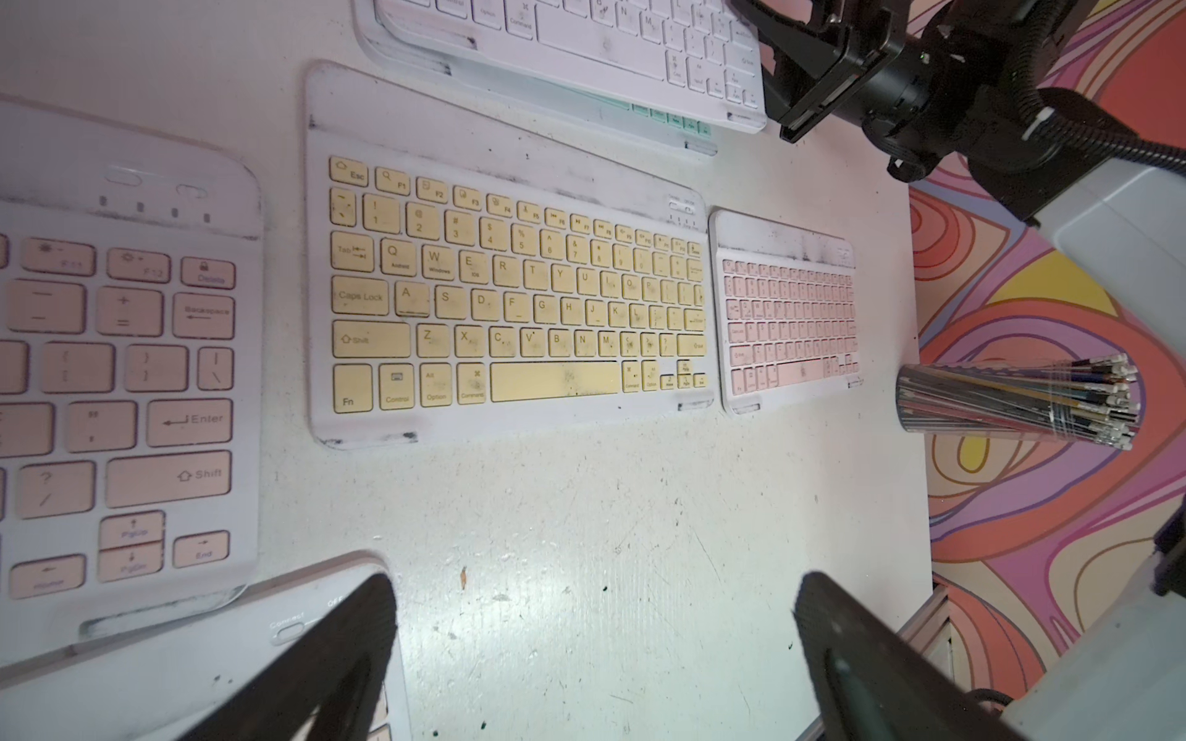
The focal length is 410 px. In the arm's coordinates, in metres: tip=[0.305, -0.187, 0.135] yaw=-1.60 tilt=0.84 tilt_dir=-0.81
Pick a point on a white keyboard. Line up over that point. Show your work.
White keyboard: pixel (130, 214)
Spot straight below the gripper: (433, 503)
Offset right in the image ≈ -0.100 m
Offset up in the image ≈ 0.101 m
Image right, in the arm's axes = (cos(yaw), sin(yaw)) = (cos(-1.60), sin(-1.60)) = (-0.029, -1.000)
Image up, in the arm's axes = (-sin(yaw), cos(yaw)) = (1.000, -0.029)
Move = offset right × image right + offset up × image up = -0.100 × (-0.029, -1.000) + 0.101 × (1.000, -0.029) = (0.104, 0.097) m
Goal = tip + move = (0.305, -0.187) + (0.104, 0.097) = (0.409, -0.090) m
Distance to move = √(0.104² + 0.097²) = 0.142 m
Lined up before the move (within 0.02 m)? 0.142 ≥ 0.02, so no
